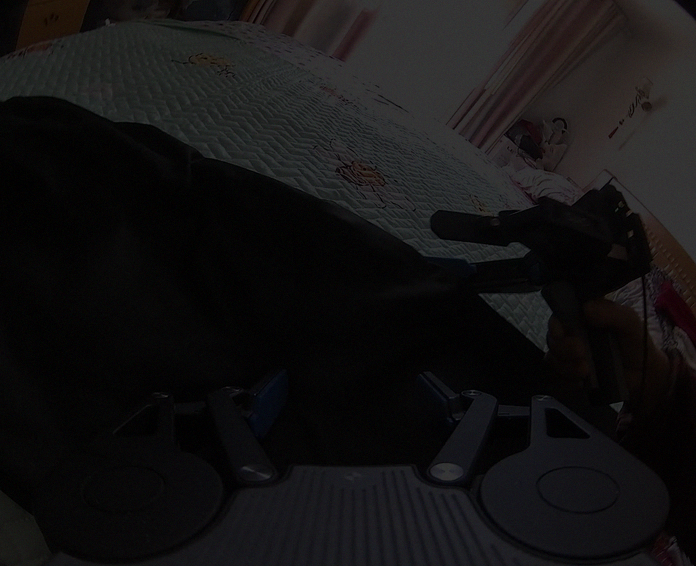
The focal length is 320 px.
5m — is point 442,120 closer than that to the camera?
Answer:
yes
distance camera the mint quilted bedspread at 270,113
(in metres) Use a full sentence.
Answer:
Along the camera's viewing axis, the mint quilted bedspread at 270,113 is 0.352m out.
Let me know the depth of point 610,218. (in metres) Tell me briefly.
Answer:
The distance between the lens and point 610,218 is 0.191m.
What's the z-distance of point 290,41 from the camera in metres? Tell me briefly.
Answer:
The image puts point 290,41 at a depth of 1.003m.
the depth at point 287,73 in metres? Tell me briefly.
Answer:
Along the camera's viewing axis, point 287,73 is 0.564m out.
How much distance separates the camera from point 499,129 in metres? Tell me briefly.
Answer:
In this image, the depth of point 499,129 is roughly 2.053m.
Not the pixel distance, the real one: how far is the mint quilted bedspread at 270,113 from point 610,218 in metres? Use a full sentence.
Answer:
A straight line from the mint quilted bedspread at 270,113 to point 610,218 would be 0.387m long.
